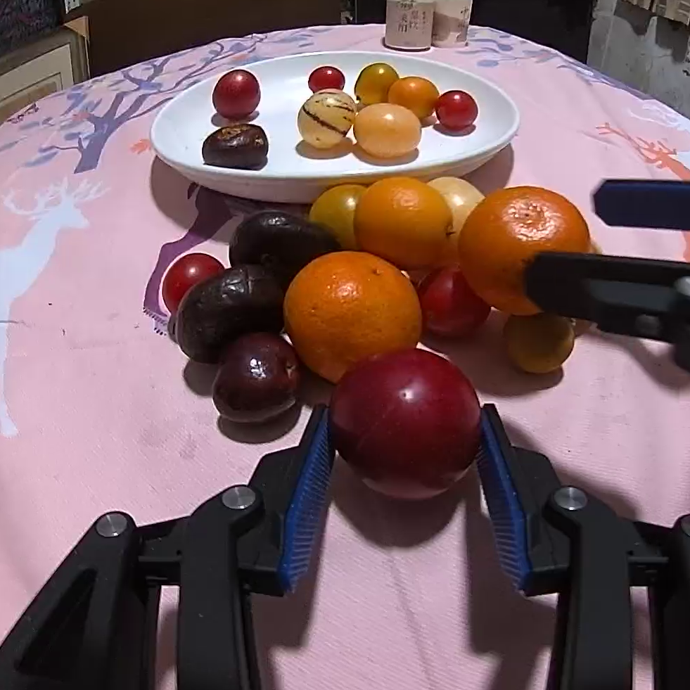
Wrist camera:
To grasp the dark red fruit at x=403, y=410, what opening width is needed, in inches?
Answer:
around 1.4 inches
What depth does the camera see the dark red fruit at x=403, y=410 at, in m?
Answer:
around 0.096 metres
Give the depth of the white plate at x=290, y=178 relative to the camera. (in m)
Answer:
around 0.184 metres
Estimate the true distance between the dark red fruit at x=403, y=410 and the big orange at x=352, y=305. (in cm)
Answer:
around 4.4 centimetres
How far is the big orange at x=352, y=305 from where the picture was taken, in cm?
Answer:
around 13.0 centimetres
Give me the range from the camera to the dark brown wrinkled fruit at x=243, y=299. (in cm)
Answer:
around 13.4 centimetres
